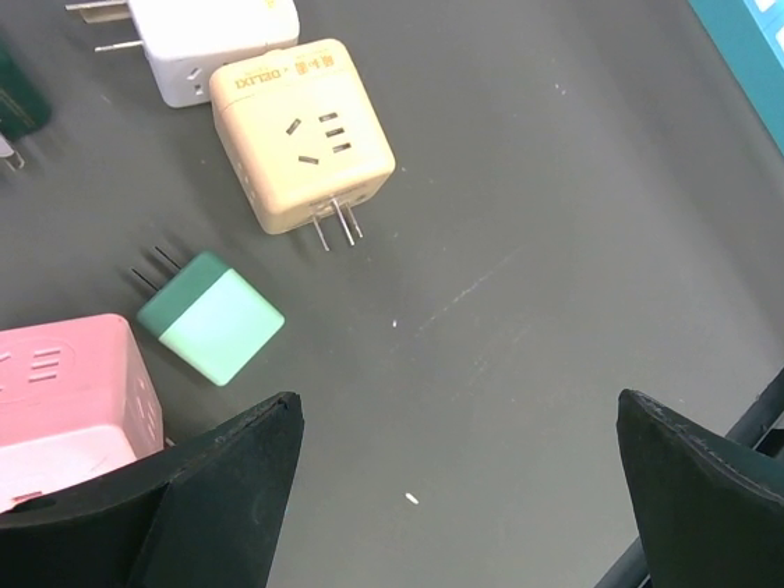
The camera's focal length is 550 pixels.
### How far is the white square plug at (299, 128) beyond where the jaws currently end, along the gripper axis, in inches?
4

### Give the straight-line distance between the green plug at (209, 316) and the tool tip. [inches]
5

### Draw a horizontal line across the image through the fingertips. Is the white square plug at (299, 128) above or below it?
Above.

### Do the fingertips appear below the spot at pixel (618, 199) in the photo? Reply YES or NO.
YES.

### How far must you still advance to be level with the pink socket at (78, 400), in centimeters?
1

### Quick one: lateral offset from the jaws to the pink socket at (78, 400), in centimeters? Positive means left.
12

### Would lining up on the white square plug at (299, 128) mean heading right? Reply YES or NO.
NO.

